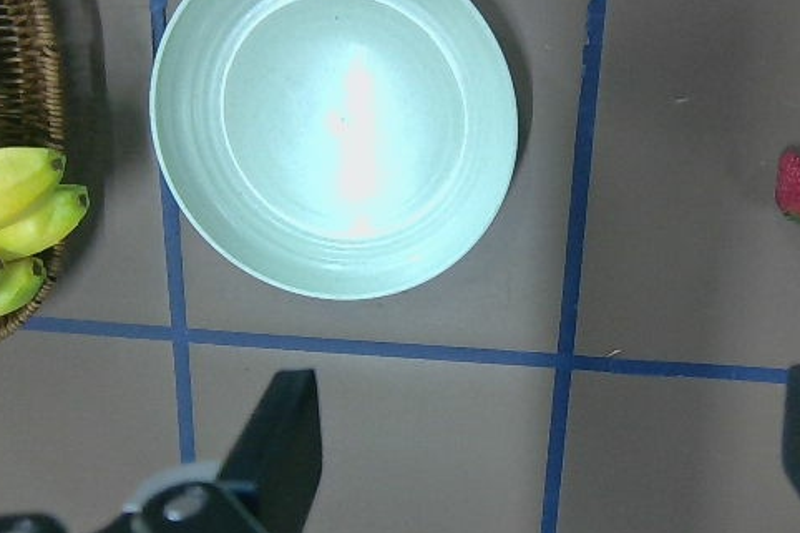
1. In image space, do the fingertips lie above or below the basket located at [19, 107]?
Below
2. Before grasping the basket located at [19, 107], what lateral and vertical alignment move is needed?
Left 0.284 metres; up 0.030 metres
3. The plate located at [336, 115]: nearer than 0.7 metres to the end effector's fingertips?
Yes
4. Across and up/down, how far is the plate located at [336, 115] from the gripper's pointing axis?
Left 0.105 metres; up 0.026 metres
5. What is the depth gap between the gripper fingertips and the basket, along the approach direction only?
0.280 metres
